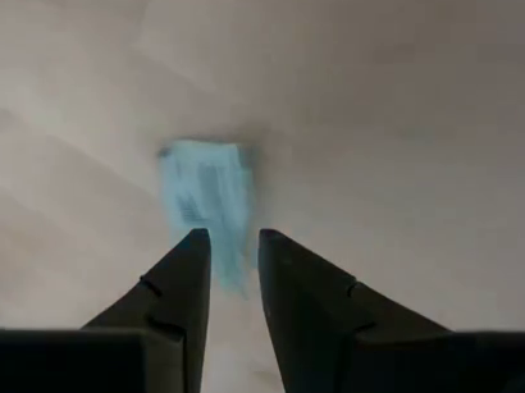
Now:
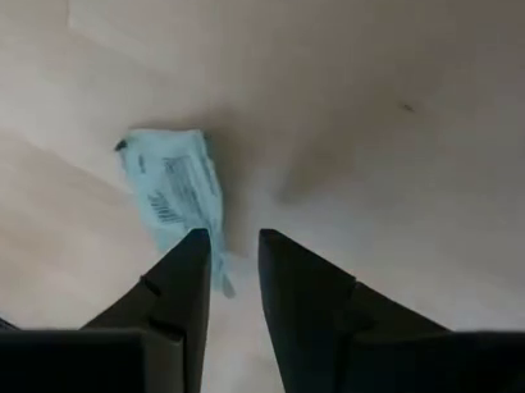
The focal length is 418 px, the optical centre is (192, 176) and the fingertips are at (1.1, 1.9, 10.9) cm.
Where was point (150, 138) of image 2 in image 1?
[191, 149]
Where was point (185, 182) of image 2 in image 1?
[216, 189]
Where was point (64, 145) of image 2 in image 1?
[104, 151]
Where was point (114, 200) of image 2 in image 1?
[142, 206]
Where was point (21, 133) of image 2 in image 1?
[61, 138]
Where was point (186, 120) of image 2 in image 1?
[226, 136]
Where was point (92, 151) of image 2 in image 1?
[131, 158]
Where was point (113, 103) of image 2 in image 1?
[159, 116]
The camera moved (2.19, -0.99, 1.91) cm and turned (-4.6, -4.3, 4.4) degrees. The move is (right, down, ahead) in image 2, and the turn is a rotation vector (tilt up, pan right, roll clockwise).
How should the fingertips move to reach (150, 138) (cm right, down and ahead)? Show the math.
Match in image 1: (191, 149)
Lens distortion: small
Without the rotation = (191, 149) rotated by (4.6, 4.3, -4.4) degrees = (219, 114)
Disparity in x = 219 - 150 = 69 px
Pixels from centre = 219 - 192 = 27 px
Depth = (focal length · move right - pixels from centre · move ahead) / disparity = (418 · 2.19 - 27 · 1.91) / 69 = (915.42 - 51.57) / 69 = 863.85 / 69 = 12.5 cm
Right of the camera = (x - centre x) · depth / focal length = (150 - 192) · 12.5 / 418 = -1.3 cm
Down from the camera = (y - centre y) · depth / focal length = (138 - 176) · 12.5 / 418 = -1.1 cm
Offset = (right, down, depth) - fingertips = (-1.3, -1.1, 12.5) - (1.1, 1.9, 10.9) = (-2.4, -3.0, 1.6) cm
Between the fingers? no
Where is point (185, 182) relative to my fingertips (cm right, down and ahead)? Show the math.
Match in image 1: (216, 189)
Lens distortion: small
Without the rotation = (216, 189) rotated by (4.6, 4.3, -4.4) degrees = (247, 152)
Disparity in x = 247 - 185 = 62 px
Pixels from centre = 247 - 192 = 55 px
Depth = (focal length · move right - pixels from centre · move ahead) / disparity = (418 · 2.19 - 55 · 1.91) / 62 = (915.42 - 105.05) / 62 = 810.37 / 62 = 13.1 cm
Right of the camera = (x - centre x) · depth / focal length = (185 - 192) · 13.1 / 418 = -0.2 cm
Down from the camera = (y - centre y) · depth / focal length = (182 - 176) · 13.1 / 418 = 0.2 cm
Offset = (right, down, depth) - fingertips = (-0.2, 0.2, 13.1) - (1.1, 1.9, 10.9) = (-1.3, -1.7, 2.2) cm
Between the fingers? no
